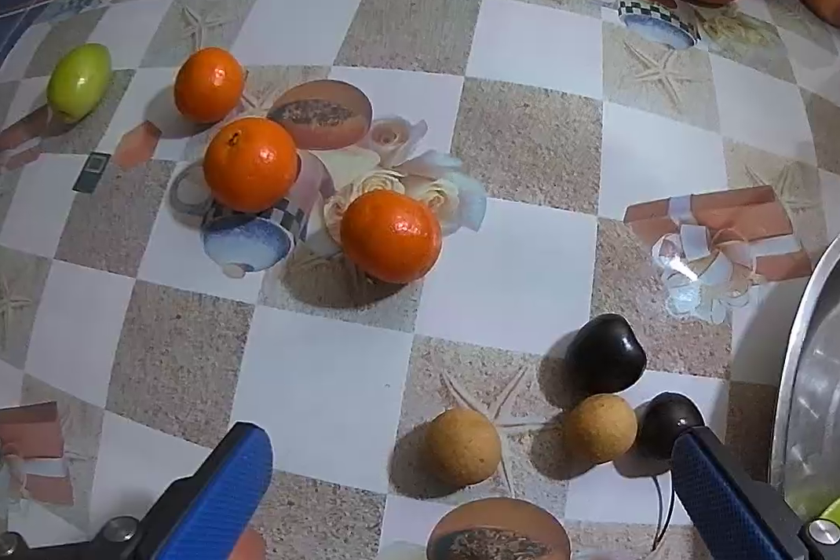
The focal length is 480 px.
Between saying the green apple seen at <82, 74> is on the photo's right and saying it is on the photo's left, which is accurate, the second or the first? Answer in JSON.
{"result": "the second"}
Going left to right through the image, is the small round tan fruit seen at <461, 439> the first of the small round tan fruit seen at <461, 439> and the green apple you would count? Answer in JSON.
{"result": "no"}
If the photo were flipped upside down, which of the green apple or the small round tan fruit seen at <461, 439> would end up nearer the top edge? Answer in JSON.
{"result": "the small round tan fruit"}
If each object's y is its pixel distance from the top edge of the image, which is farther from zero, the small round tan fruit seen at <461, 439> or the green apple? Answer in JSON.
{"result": "the small round tan fruit"}
